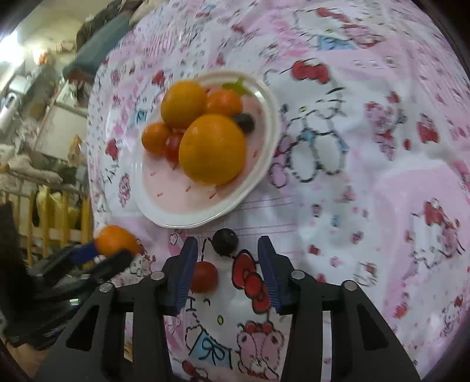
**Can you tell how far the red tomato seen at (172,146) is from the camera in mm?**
196

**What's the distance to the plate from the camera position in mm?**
203

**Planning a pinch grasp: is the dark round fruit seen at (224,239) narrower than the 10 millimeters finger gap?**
no

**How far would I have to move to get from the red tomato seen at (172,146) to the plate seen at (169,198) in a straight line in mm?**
60

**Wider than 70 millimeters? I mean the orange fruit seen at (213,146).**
no

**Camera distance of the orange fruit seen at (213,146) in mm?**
137

